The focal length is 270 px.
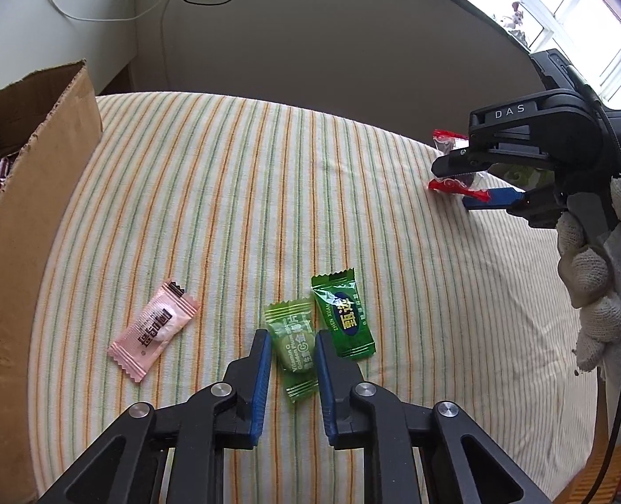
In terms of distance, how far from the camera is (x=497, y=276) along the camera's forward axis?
194 mm

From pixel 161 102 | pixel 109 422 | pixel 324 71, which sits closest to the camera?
pixel 109 422

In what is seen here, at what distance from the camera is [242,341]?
0.391 feet

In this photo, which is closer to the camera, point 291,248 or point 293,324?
point 293,324

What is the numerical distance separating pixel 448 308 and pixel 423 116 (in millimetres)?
615

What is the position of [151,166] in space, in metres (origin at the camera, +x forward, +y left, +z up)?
(0.144, 0.099, 0.056)

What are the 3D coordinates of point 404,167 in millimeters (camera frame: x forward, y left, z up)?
(209, -78, 70)

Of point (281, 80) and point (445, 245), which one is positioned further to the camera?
point (281, 80)

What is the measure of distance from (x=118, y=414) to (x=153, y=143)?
0.164 metres

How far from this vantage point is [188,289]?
121mm

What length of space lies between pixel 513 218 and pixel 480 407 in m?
0.212

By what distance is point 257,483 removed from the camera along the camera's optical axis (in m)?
0.088

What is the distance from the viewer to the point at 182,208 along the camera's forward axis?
138 millimetres

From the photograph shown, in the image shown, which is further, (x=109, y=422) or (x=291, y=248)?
(x=291, y=248)

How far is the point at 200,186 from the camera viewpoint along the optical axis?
14.7cm

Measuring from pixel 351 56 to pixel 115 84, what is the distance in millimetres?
539

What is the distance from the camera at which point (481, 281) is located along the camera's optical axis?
0.184 metres

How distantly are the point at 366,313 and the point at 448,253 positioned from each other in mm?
88

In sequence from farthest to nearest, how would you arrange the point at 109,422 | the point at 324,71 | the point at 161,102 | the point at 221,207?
the point at 324,71 → the point at 161,102 → the point at 221,207 → the point at 109,422

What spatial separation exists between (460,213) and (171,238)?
0.718 ft

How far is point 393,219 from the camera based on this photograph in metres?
0.179

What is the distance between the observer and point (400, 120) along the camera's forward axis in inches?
24.19

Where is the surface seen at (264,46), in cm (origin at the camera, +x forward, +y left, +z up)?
(43.5, 8.6, 42.6)
